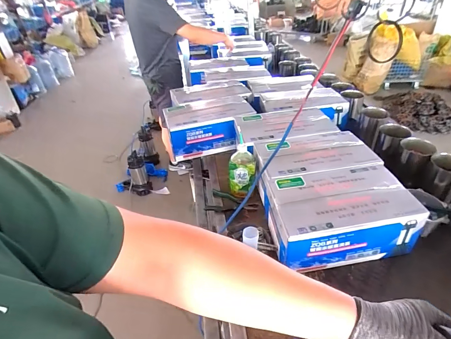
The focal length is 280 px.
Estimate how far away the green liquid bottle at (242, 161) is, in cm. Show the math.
Endpoints: (240, 132), (240, 197)
Actual size ≈ 23.9 cm
Apparent size = 197 - 132 = 65 px
Distance from the camera = focal length * actual size / apparent size = 280 * 23.9 / 65 = 103.0 cm
